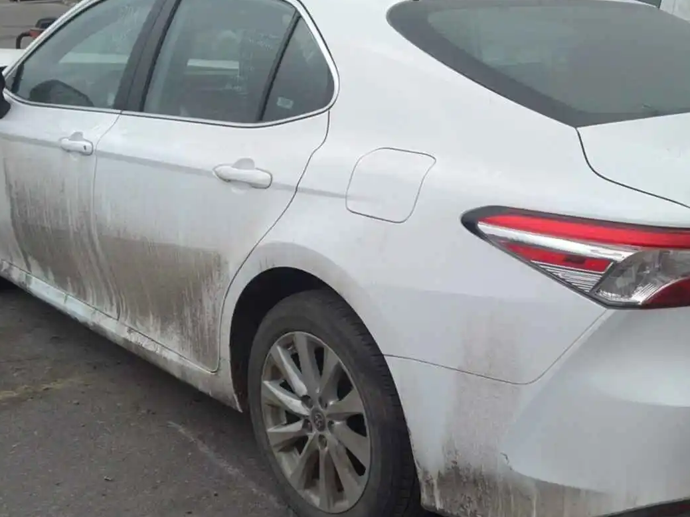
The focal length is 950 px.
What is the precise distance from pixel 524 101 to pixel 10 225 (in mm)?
2943

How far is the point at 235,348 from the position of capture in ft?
10.4

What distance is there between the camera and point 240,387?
10.6 ft

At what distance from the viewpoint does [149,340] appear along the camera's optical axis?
3.65 m

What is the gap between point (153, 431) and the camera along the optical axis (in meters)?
3.75

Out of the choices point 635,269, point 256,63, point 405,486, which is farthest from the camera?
point 256,63

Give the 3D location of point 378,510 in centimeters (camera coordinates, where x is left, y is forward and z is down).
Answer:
(-10, 267, 71)

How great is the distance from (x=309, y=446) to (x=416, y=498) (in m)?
0.39

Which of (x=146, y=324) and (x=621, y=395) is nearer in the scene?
(x=621, y=395)

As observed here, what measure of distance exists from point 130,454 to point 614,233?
7.24 feet

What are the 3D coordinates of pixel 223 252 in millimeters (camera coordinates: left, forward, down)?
(379, 3075, -17)

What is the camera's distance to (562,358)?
80.8 inches

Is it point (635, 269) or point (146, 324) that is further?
point (146, 324)

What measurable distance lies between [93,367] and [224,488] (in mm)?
1341

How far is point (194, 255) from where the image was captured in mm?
3225

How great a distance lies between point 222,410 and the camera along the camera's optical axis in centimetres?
394

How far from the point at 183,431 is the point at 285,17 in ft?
5.34

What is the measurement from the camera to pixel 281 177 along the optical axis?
9.33 feet

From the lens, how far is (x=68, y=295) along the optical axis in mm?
4232

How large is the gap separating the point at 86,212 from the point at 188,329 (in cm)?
76

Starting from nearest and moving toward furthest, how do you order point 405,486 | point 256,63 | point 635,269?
point 635,269, point 405,486, point 256,63

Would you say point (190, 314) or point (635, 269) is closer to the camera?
point (635, 269)

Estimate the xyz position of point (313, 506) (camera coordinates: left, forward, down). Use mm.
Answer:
(96, 2922, 759)
